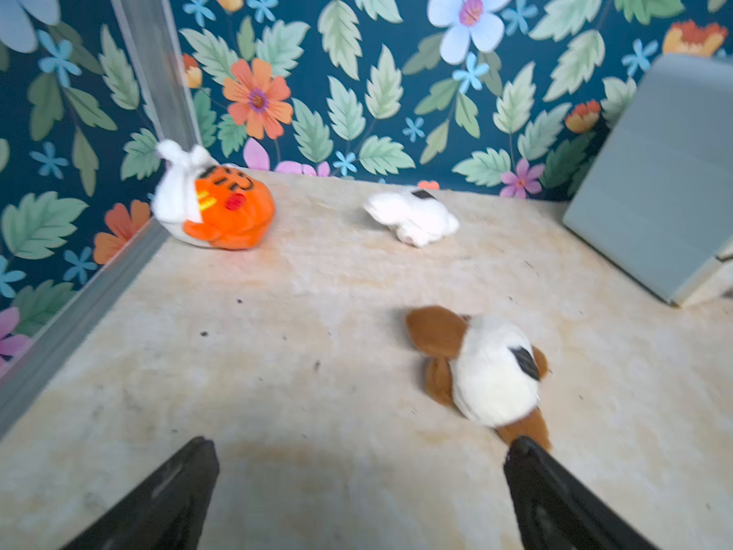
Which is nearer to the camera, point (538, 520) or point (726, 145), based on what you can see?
point (538, 520)

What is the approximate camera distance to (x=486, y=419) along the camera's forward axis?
17.7cm

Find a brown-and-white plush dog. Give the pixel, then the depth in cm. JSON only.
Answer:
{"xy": [489, 372], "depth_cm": 17.9}

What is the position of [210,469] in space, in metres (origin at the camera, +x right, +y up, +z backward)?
(-0.045, -0.052, -0.089)

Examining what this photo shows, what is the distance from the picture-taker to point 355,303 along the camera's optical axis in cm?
25.8

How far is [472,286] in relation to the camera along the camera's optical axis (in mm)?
284

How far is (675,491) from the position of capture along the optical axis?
0.176 metres

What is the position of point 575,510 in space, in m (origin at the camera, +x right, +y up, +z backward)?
(0.050, -0.052, -0.072)

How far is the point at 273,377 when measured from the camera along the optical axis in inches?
8.10

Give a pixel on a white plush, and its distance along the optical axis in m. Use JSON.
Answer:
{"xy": [411, 216], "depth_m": 0.299}

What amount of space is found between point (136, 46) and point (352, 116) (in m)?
0.246

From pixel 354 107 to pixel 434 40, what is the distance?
0.115 metres

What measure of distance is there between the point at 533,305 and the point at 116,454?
31.1 centimetres

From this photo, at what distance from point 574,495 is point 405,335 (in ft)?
0.542

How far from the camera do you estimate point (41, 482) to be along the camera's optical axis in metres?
0.156

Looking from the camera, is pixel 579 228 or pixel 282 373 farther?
pixel 579 228

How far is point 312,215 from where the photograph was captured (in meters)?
0.351

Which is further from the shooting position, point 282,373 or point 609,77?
point 609,77

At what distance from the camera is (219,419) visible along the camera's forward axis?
18.5 cm
